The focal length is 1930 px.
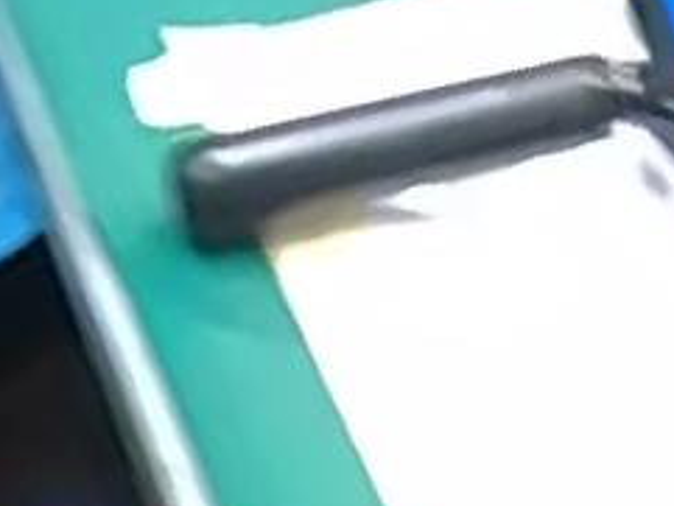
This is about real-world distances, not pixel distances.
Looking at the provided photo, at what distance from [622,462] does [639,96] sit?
0.357 ft

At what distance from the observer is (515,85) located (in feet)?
1.766

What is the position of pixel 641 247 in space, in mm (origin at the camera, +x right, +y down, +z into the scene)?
(90, -2, 569)

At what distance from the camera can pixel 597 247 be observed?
569mm

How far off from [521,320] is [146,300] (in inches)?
4.30

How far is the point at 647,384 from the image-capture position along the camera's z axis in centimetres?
56.8

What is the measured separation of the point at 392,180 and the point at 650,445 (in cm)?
11.2

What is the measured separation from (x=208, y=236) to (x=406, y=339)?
0.066 m

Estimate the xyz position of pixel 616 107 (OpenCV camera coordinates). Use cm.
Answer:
(7.8, -4.0, 53.2)

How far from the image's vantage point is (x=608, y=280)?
56.9 cm

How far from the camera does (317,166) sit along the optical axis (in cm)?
53.6

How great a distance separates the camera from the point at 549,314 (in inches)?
22.29

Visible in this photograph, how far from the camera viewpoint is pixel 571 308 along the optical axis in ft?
1.861

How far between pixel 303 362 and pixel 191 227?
0.049 metres

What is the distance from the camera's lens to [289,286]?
1.781 feet

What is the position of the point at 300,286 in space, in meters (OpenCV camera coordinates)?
(-0.010, 0.009, 0.544)

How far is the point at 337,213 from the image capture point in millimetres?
541
